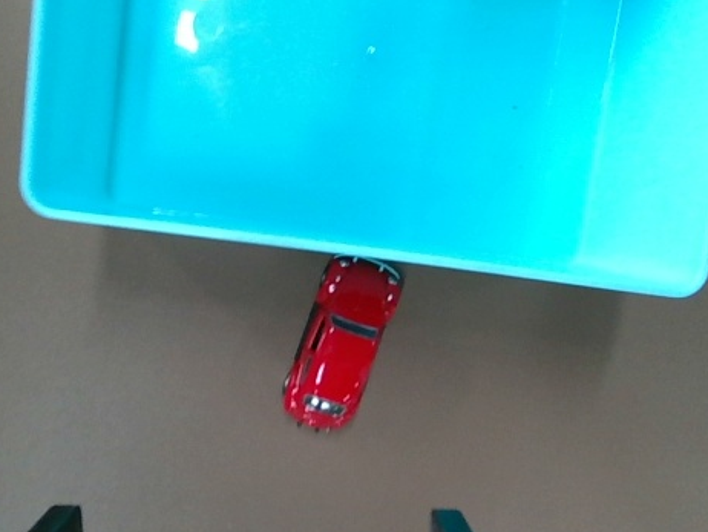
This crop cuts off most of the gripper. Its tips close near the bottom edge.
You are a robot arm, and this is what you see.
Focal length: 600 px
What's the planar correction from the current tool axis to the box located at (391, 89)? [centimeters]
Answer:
right: 6.5 cm, then up: 16.4 cm
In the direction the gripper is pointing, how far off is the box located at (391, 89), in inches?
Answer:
7.9 in
